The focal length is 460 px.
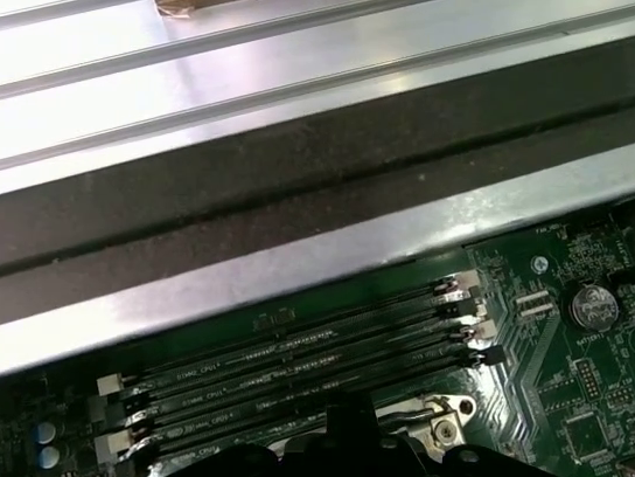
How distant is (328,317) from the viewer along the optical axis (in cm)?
19.5

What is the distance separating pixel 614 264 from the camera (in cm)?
20.4

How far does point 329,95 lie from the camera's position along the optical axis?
24.0 centimetres

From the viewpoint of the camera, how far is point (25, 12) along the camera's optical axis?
0.244 m

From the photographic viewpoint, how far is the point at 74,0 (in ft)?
0.806

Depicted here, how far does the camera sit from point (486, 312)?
19.6 cm

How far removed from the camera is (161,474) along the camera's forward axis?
6.94 inches

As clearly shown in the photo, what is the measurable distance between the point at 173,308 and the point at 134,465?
0.485ft

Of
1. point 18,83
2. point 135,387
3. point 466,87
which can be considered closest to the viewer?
point 466,87

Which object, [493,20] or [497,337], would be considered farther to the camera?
[493,20]

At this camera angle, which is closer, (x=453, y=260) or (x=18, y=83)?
(x=453, y=260)

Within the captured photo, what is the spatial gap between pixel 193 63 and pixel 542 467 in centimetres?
24.8

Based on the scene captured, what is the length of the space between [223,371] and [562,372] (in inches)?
5.61

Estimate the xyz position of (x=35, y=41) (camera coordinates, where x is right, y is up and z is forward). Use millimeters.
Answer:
(-149, 104, 240)

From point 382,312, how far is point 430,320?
20 millimetres

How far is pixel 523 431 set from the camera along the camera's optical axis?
0.622ft

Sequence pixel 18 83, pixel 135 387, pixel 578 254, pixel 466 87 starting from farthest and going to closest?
1. pixel 18 83
2. pixel 578 254
3. pixel 135 387
4. pixel 466 87

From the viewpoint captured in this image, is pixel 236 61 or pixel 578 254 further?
pixel 236 61

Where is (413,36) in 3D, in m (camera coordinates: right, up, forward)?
(0.052, 0.110, 0.247)

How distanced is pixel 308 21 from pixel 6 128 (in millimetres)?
165

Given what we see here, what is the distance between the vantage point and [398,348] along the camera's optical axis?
0.192 metres

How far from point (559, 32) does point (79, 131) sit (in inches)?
10.32

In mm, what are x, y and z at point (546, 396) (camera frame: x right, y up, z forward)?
(96, -66, 193)
